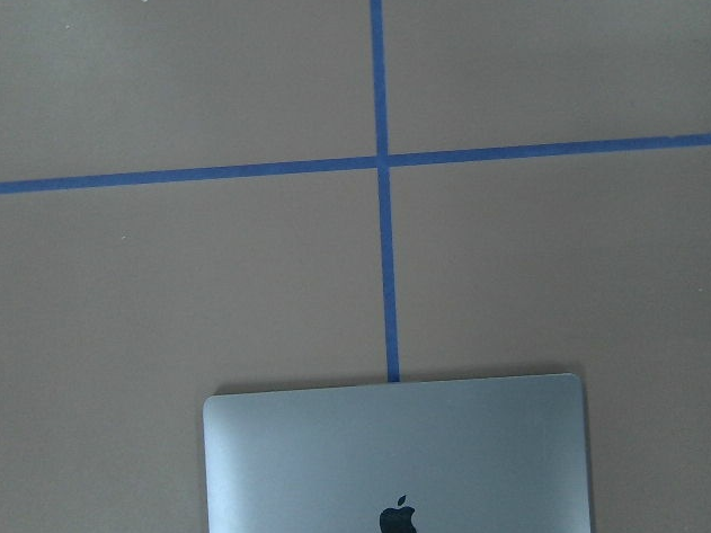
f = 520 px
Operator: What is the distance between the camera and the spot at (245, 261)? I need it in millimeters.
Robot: I'd estimate 440 mm.
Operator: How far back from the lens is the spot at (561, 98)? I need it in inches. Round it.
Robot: 17 in, roughly.
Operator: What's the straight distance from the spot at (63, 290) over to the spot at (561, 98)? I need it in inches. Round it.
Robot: They're about 18 in apart.
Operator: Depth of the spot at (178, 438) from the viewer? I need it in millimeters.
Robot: 440 mm, roughly.
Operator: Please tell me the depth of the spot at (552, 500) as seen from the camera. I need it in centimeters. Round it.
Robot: 42 cm.
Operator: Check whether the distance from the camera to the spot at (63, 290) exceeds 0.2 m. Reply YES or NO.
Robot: YES.
